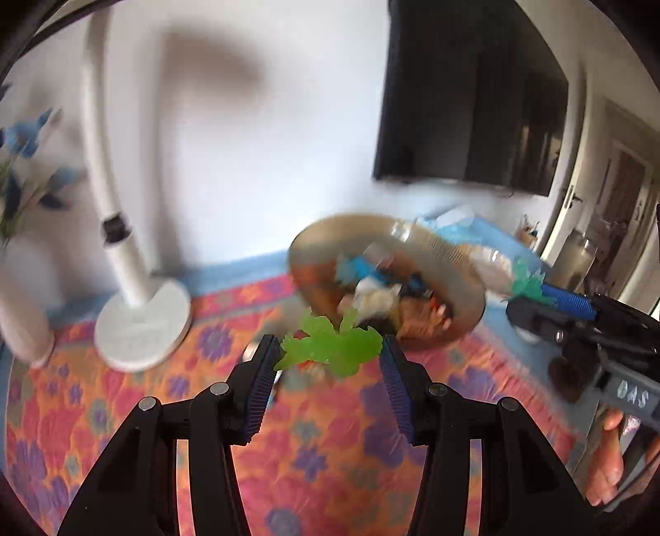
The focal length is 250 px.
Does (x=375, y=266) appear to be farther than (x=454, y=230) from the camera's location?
No

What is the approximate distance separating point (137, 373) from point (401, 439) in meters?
0.297

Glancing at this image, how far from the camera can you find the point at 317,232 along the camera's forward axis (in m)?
0.380

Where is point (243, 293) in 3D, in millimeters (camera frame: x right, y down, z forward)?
(-117, 26, 344)

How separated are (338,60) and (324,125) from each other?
0.381ft

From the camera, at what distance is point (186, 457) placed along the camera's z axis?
162mm

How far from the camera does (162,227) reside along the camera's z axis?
1.068 ft

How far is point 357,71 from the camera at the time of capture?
30.8cm

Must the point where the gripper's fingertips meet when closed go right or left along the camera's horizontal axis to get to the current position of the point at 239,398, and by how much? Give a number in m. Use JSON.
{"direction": "left", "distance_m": 0.028}

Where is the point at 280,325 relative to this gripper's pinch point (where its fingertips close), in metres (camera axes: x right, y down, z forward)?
(-0.058, 0.027, 0.180)

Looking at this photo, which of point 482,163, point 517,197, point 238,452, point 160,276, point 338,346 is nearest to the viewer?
point 338,346

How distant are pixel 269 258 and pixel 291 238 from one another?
0.182ft

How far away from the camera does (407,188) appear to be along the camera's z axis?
1.642ft

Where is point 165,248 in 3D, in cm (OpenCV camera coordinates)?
(-26.0, -4.3, 34.7)

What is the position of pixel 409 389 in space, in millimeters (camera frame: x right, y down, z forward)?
(28, 39, 77)

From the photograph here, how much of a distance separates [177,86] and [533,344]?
0.659m

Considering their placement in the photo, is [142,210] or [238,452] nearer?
[238,452]

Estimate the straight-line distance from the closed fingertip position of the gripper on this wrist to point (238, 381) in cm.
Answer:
5.9

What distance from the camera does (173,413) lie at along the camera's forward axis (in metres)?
0.064

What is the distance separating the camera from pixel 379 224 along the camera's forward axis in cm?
42.3

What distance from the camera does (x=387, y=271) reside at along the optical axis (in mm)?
399

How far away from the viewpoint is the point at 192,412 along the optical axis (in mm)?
61

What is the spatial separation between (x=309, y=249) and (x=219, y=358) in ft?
0.640

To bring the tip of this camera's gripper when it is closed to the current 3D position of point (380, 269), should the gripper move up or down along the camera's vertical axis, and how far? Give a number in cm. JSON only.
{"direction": "up", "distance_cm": 4.5}

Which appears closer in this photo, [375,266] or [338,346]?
[338,346]

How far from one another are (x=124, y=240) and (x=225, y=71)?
25.5cm

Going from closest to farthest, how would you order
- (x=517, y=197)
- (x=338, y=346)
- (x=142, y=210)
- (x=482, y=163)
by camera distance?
1. (x=338, y=346)
2. (x=142, y=210)
3. (x=482, y=163)
4. (x=517, y=197)
